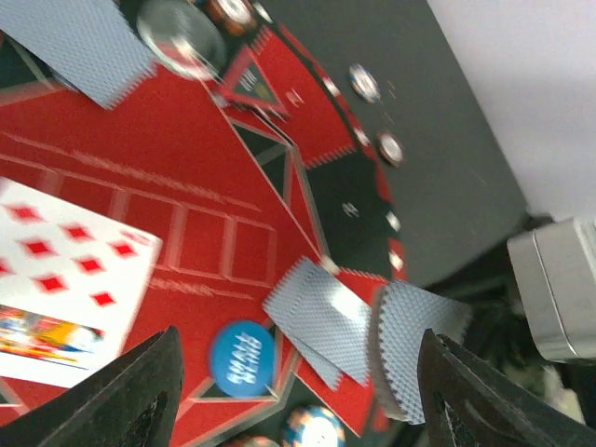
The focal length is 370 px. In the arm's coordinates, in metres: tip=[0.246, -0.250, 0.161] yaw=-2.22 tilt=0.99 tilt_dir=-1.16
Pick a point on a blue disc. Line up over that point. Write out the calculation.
Blue disc: at (240, 358)
Going straight down, the gripper lands at: (148, 358)
Offset right in the picture ≈ 0.058 m
Offset up in the picture ≈ 0.001 m
Picture right, in the arm's axes = (cos(yaw), sin(yaw)) = (cos(-2.22), sin(-2.22)) = (-0.605, -0.797)
Picture up, in the arm's axes = (-sin(yaw), cos(yaw)) = (0.797, -0.605)
Move = offset right * picture right + offset up * picture up = 0.058 * (-0.605, -0.797) + 0.001 * (0.797, -0.605) = (-0.034, -0.047) m
Target = tip + move = (0.246, -0.250) + (-0.034, -0.047) = (0.212, -0.297) m
Length of the move = sqrt((-0.034)^2 + (-0.047)^2) = 0.058 m
Lined up before the move (within 0.02 m)? 0.058 >= 0.02, so no
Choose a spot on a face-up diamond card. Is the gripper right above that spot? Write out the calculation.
Face-up diamond card: at (65, 298)
Going straight down, the gripper lands at: (148, 358)
Offset right in the picture ≈ -0.048 m
Offset up in the picture ≈ 0.029 m
Picture right, in the arm's axes = (cos(yaw), sin(yaw)) = (cos(-2.22), sin(-2.22)) = (-0.605, -0.797)
Picture up, in the arm's axes = (-sin(yaw), cos(yaw)) = (0.797, -0.605)
Move = offset right * picture right + offset up * picture up = -0.048 * (-0.605, -0.797) + 0.029 * (0.797, -0.605) = (0.052, 0.021) m
Target = tip + move = (0.246, -0.250) + (0.052, 0.021) = (0.298, -0.229) m
Length of the move = sqrt(0.052^2 + 0.021^2) = 0.056 m
Lined up (within 0.02 m)? 0.056 >= 0.02, so no
